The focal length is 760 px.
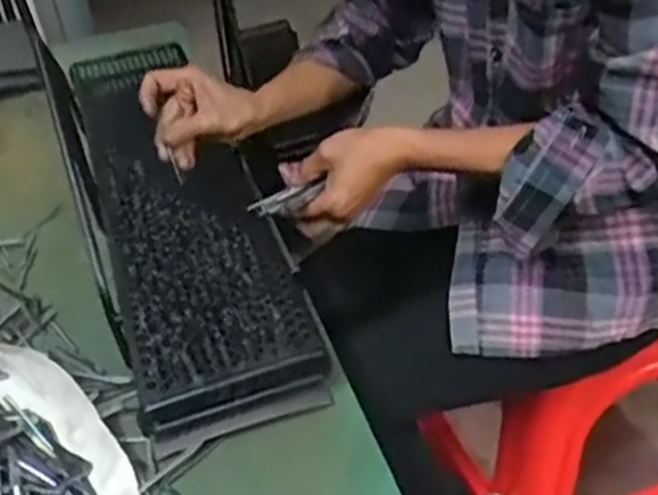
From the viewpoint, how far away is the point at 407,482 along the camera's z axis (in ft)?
3.15

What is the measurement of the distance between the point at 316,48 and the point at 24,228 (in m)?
0.39

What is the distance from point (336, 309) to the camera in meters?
0.83

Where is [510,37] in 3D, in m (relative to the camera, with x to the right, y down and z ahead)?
(0.163, -0.188, 0.679)

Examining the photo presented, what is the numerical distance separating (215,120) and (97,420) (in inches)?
11.67

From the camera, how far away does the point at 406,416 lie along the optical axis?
86.7cm

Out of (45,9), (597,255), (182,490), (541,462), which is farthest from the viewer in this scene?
(45,9)

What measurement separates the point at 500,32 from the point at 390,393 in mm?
409

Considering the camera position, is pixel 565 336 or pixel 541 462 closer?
pixel 565 336

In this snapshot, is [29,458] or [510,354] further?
[510,354]

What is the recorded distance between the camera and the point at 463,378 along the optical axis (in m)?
0.81

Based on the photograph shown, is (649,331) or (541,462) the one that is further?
(541,462)

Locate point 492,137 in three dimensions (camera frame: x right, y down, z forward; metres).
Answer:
(0.141, -0.095, 0.651)

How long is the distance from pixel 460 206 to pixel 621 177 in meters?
0.23

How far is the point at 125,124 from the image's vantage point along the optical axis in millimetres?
835

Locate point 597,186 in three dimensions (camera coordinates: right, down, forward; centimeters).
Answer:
(22.5, -5.1, 63.2)

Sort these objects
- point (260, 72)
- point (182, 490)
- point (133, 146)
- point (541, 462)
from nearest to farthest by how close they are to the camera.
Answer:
point (182, 490) < point (133, 146) < point (541, 462) < point (260, 72)

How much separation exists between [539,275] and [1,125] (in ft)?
2.35

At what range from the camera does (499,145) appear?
2.149 ft

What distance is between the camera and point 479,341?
0.74m

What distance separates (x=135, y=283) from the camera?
63.4cm

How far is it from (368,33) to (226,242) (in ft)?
1.17

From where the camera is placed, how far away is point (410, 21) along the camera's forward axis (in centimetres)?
86.2
